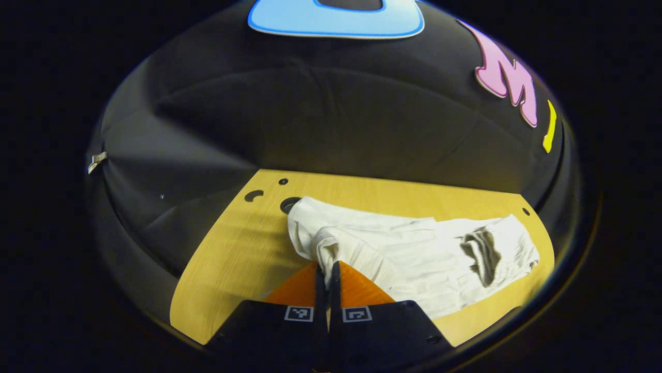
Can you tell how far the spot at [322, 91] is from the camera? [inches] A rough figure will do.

around 9 in

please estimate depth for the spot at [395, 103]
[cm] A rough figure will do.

around 23 cm

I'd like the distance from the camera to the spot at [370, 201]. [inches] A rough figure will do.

around 13 in

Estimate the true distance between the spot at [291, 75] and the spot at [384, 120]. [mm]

around 180 mm

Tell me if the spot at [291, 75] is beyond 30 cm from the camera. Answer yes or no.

no

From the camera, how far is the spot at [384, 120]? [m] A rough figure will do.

around 0.26 m

